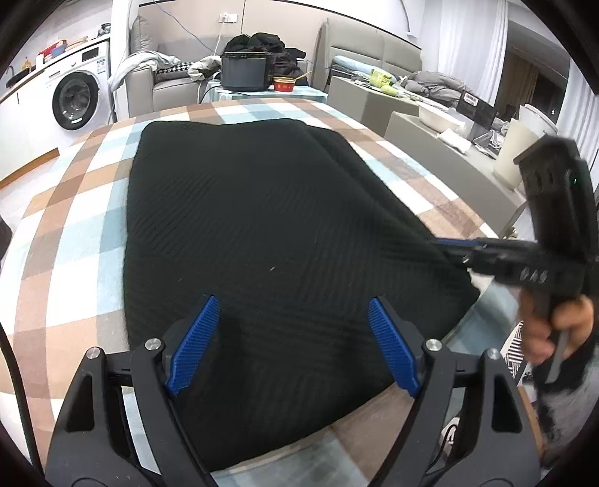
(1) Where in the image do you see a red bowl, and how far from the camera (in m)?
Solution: <283, 84>, 1.081 m
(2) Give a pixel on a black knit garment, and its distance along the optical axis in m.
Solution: <243, 210>, 0.212 m
